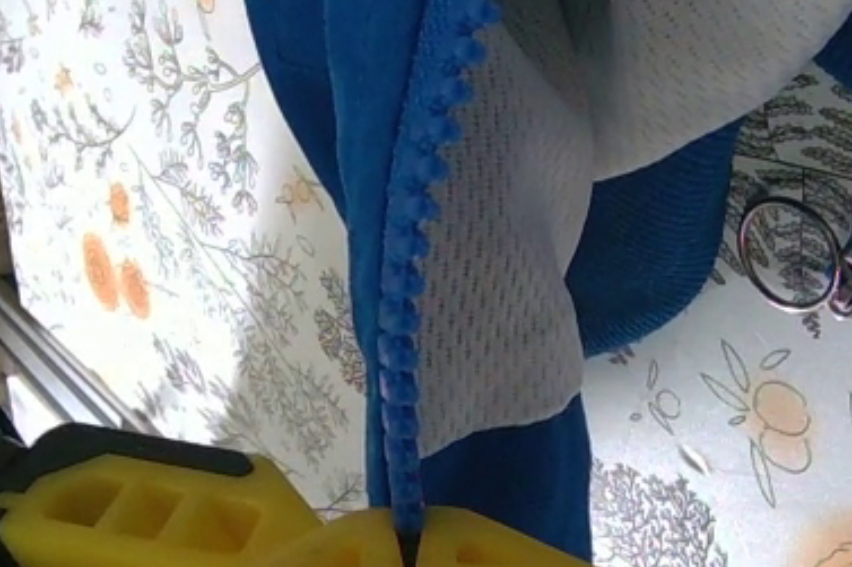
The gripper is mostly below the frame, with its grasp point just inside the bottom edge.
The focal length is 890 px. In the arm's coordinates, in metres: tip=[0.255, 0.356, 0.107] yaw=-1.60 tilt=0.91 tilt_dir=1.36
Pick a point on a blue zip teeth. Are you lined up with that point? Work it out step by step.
Blue zip teeth: pixel (448, 64)
Where the gripper would land if it went straight down: (832, 327)
Error right in the picture ≈ 0.007 m, after correcting for the viewing angle (in raw pixels, the point is left of the landing spot)
Error up in the picture ≈ 0.052 m
Picture right, in the arm's axes = (cos(yaw), sin(yaw)) = (cos(-1.60), sin(-1.60)) = (-0.029, -1.000)
Picture up, in the arm's axes = (-sin(yaw), cos(yaw)) = (1.000, -0.029)
Move = error right × picture right + error up × picture up = 0.007 × (-0.029, -1.000) + 0.052 × (1.000, -0.029) = (0.052, -0.009) m
New position = tip + move = (0.255, 0.356) + (0.052, -0.009) = (0.307, 0.347) m
Length of the move = √(0.052² + (-0.009)²) = 0.053 m
Lined up (within 0.02 m)? 0.053 ≥ 0.02, so no
